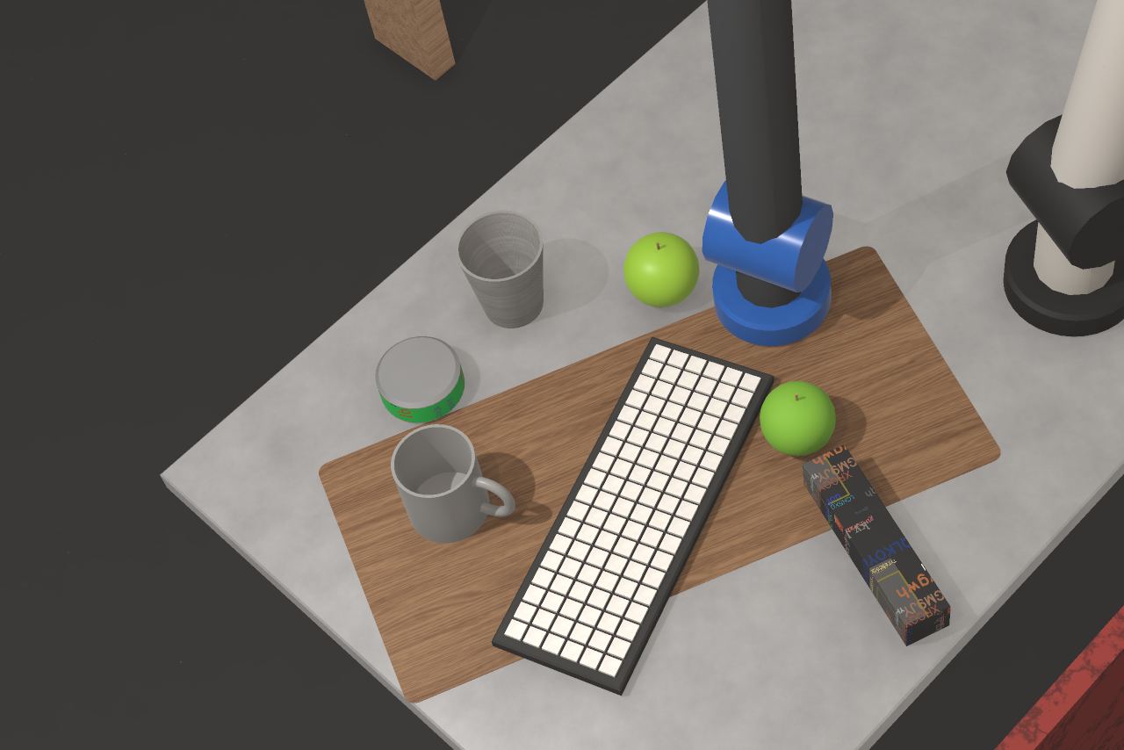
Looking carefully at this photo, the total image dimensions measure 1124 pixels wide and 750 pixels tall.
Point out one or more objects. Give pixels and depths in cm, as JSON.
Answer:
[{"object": "cup", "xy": [503, 257], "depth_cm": 206.0}, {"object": "keyboard", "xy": [633, 515], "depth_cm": 190.1}]

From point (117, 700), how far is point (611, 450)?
3.594 ft

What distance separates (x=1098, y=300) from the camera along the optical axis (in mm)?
1945

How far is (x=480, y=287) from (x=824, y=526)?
1.335 ft

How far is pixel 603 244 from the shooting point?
2100 millimetres

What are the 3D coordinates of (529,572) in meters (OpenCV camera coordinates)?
(-0.031, 0.183, 1.886)

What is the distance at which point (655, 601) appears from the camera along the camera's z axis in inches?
72.95

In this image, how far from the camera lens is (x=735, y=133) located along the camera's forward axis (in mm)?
1775

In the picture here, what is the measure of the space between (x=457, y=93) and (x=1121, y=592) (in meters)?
1.313

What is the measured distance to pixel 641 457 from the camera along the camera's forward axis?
6.348ft

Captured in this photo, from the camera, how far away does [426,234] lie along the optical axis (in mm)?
3116

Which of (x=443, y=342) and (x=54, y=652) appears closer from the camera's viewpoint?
(x=443, y=342)

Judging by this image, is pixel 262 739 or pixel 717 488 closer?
pixel 717 488

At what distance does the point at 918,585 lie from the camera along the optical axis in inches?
70.91

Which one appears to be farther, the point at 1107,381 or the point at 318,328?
the point at 318,328

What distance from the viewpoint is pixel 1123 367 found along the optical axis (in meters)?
1.942

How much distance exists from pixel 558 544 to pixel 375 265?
4.185ft

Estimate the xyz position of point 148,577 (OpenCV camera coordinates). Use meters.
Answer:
(-0.578, 0.283, 2.846)
